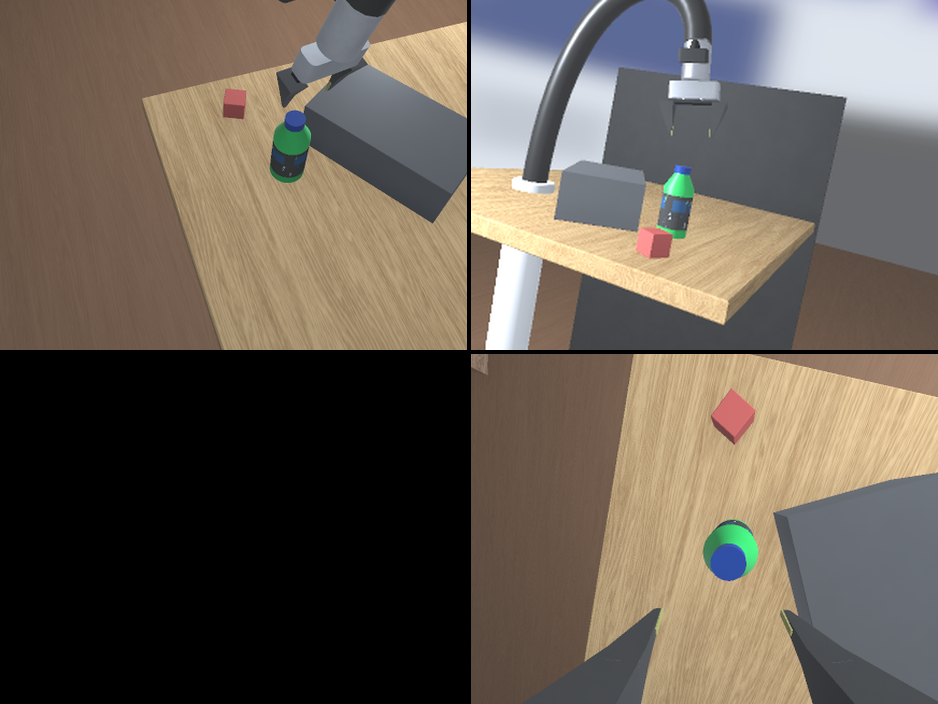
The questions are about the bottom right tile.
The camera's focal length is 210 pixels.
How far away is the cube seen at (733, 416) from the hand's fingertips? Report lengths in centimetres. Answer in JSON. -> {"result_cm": 21.4}
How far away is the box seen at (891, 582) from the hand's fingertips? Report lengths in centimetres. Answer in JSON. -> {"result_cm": 18.2}
